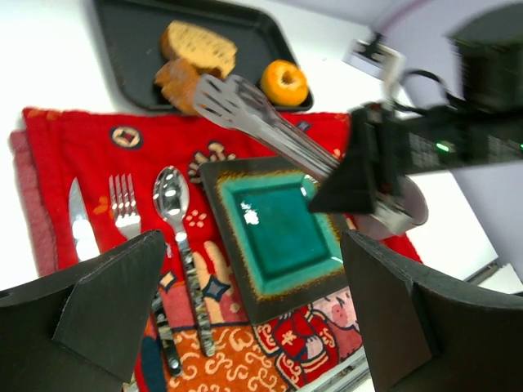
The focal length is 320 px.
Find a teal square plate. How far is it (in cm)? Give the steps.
Location: (282, 247)
Edges: (259, 158), (307, 302)
Size in pixels = sqrt((307 - 259)**2 + (302 - 158)**2) = 152 px
True size ~ 20.2 cm
Depth = focal length * true size / size in pixels = 320 * 20.2 / 152 = 42.5 cm
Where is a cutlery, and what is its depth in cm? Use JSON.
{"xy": [172, 189], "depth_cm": 36.8}
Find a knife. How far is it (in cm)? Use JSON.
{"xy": [86, 247], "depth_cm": 31.1}
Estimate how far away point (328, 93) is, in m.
0.656
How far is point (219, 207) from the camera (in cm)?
39.0
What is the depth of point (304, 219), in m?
0.465
